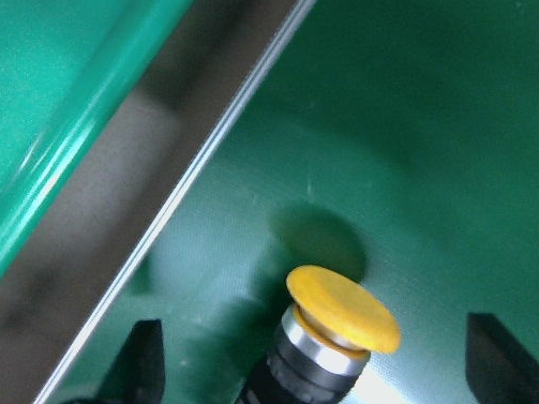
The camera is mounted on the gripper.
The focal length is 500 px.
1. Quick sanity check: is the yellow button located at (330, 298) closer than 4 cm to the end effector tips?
Yes
